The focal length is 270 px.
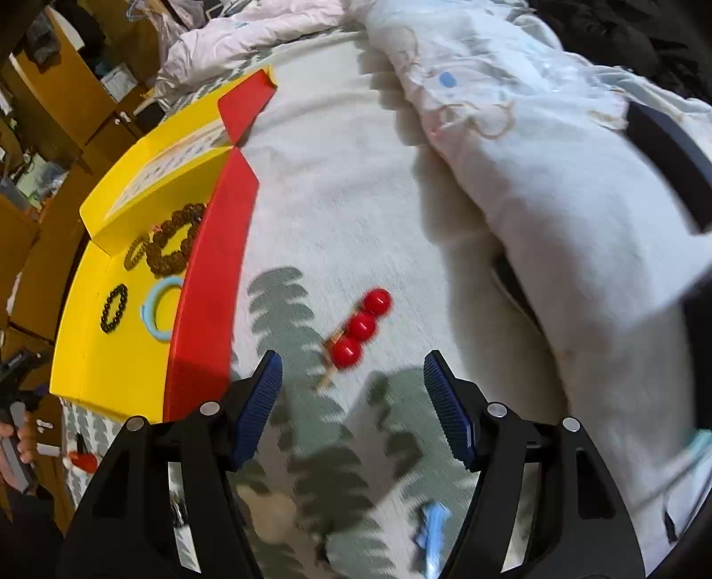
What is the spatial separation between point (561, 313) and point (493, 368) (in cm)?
6.1

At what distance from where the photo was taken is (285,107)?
306 millimetres

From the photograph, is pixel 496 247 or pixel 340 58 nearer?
pixel 496 247

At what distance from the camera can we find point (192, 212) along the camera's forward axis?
254 millimetres

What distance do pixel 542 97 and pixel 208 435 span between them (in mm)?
268

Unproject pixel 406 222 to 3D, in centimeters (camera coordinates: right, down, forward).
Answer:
(4.2, -4.9, 20.6)

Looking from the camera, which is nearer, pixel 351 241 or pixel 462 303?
pixel 462 303

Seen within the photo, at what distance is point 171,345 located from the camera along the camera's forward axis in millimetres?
130

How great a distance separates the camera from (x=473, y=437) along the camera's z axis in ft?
0.214

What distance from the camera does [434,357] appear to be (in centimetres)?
10.6

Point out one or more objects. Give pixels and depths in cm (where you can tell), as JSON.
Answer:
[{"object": "rumpled duvet", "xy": [535, 156], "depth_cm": 12.0}, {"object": "red side wall", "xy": [209, 285], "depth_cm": 17.1}, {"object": "pale blue ring", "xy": [160, 307]}, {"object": "red ball hair clip", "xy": [361, 328], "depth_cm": 15.9}, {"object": "small blue clip", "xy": [432, 530]}]

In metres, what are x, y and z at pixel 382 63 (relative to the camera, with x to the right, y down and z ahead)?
(0.050, -0.355, 0.333)

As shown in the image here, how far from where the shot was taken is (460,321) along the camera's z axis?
0.170 meters

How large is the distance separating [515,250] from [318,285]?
5.22 inches

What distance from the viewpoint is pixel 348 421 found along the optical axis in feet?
0.493

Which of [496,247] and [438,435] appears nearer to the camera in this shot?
[438,435]

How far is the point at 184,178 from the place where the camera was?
0.249 metres

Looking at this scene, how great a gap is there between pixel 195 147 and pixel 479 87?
13.49 inches
